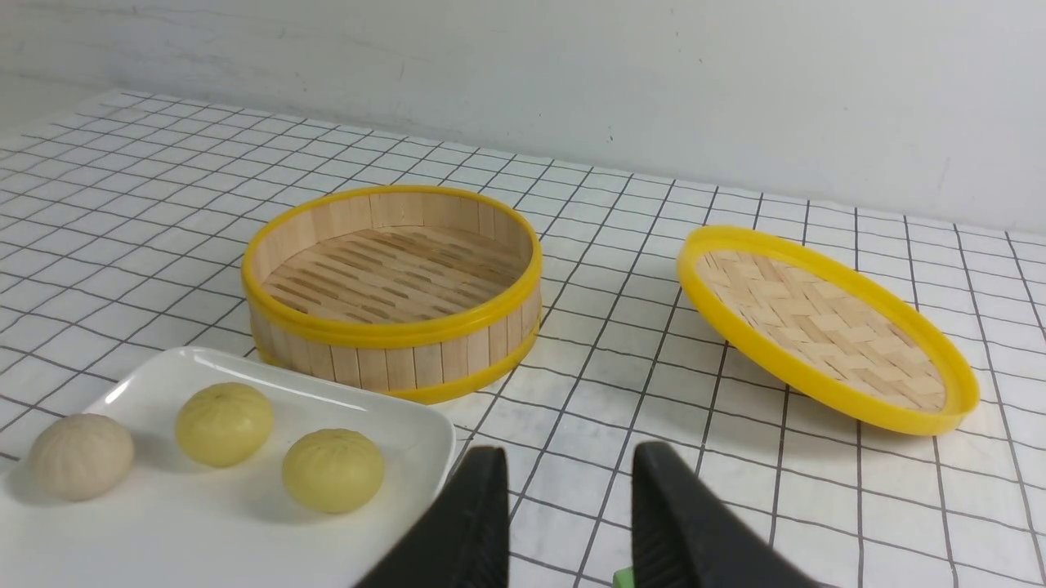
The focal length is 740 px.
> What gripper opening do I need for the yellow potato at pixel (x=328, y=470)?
I'd put it at 55 mm.
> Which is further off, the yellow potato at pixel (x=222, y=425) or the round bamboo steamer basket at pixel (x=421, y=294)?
The round bamboo steamer basket is further.
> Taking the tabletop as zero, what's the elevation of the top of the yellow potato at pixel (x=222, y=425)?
It reaches 45 mm.
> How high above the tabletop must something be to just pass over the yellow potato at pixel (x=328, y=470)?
Its top is 46 mm up.
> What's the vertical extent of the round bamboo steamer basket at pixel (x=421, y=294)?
Its top is 67 mm up.
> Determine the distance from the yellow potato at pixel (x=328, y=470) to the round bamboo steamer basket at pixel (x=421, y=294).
I get 205 mm.
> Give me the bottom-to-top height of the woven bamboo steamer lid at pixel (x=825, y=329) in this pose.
Its top is 84 mm up.
